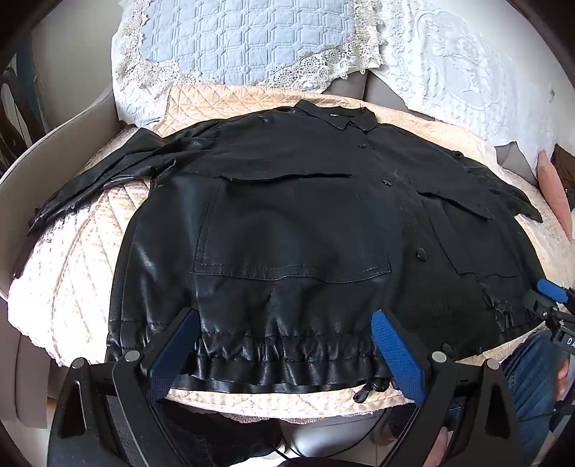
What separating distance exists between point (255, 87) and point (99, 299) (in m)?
0.482

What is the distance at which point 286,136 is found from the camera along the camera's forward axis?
11.82 inches

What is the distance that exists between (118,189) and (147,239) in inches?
5.76

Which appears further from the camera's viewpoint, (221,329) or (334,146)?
(334,146)

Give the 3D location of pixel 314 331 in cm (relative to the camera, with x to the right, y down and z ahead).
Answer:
(1.9, 5.4, 13.0)

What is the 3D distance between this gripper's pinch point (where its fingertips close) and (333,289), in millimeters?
40

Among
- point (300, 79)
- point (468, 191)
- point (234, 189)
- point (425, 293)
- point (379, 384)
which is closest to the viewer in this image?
point (379, 384)

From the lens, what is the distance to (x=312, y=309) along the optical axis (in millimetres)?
139

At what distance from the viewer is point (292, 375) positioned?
115 millimetres

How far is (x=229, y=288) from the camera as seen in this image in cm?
14.1

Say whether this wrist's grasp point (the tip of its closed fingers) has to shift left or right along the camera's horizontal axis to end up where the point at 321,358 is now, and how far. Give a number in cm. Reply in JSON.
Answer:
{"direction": "right", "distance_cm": 2.3}

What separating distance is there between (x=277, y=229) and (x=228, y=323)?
3.35 inches

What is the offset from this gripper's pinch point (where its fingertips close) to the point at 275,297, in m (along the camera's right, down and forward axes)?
(-0.005, -0.001, 0.010)

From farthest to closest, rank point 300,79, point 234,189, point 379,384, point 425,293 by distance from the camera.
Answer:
point 300,79 > point 234,189 > point 425,293 > point 379,384

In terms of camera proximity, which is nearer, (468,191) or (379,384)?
(379,384)

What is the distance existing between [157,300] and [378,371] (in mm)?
155

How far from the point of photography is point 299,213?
0.645 feet

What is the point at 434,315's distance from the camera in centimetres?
13.9

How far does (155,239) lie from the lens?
0.161 meters

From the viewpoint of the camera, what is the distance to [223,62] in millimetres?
360

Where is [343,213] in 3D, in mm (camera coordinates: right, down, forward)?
(56, -30, 201)

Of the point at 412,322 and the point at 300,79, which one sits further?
the point at 300,79

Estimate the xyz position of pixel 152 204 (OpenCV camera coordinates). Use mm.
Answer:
(-130, -40, 187)

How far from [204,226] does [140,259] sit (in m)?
0.060

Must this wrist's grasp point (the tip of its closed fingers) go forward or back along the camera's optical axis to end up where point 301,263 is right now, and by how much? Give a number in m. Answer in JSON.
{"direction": "forward", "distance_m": 0.030}

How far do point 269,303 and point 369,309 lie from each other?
0.069 meters

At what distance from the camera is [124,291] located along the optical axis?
128 mm
